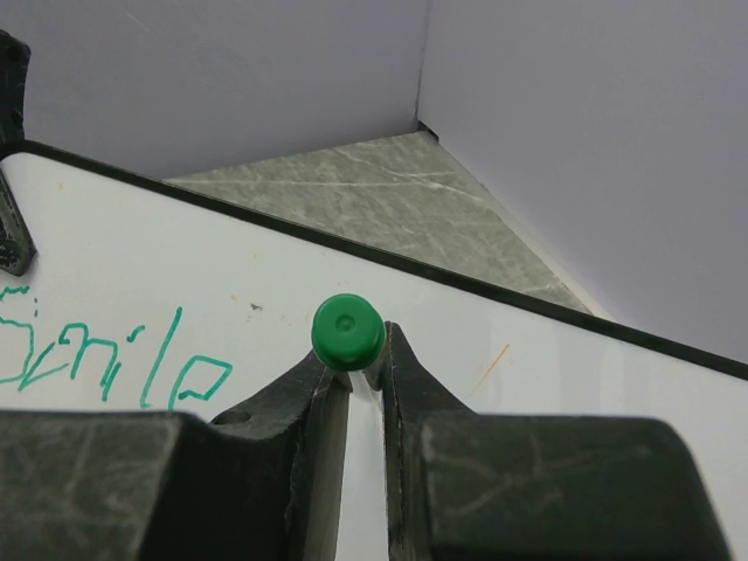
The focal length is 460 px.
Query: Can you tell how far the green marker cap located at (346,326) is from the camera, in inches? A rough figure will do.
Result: Approximately 4 in.
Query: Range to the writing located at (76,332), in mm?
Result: Approximately 216 mm.
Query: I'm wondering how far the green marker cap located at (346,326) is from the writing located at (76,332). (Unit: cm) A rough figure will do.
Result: Approximately 18 cm.
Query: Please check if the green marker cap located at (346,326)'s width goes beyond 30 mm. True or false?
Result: False.
